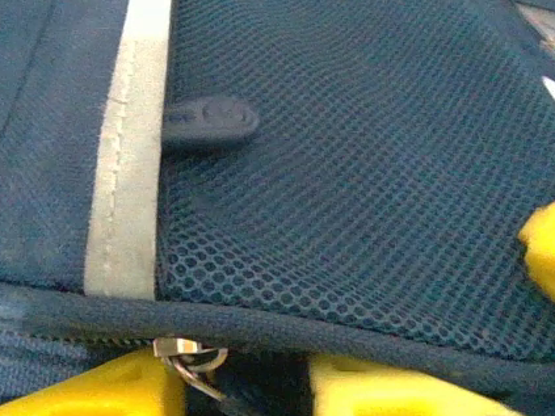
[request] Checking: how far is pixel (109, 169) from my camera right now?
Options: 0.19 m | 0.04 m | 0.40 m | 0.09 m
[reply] 0.09 m
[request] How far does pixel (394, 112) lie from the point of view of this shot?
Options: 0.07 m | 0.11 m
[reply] 0.11 m
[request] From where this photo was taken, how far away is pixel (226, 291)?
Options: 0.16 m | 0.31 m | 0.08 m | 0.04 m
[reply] 0.08 m
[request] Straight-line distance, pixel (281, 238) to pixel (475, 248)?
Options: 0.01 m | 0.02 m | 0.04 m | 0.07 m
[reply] 0.04 m
